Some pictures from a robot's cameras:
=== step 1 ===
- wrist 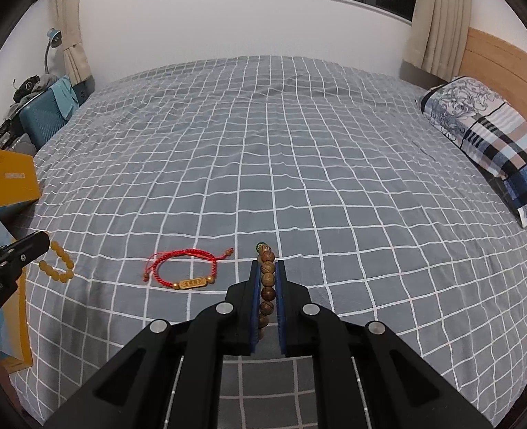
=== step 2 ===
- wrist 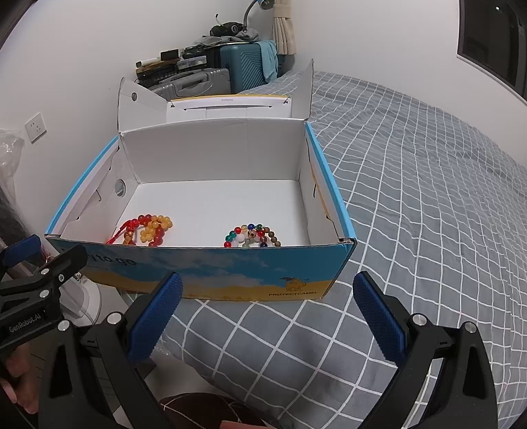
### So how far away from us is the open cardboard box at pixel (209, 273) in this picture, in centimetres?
17.8

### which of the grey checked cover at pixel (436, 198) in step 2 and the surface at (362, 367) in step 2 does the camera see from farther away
grey checked cover at pixel (436, 198) in step 2

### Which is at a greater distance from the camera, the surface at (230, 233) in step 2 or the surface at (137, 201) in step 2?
surface at (137, 201) in step 2

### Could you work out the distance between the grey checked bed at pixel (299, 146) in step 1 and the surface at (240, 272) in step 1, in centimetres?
28.7

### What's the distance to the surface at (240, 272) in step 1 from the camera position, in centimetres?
21.6

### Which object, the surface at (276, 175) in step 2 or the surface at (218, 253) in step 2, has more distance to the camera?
surface at (276, 175) in step 2

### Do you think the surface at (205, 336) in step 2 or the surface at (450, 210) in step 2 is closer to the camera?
surface at (205, 336) in step 2

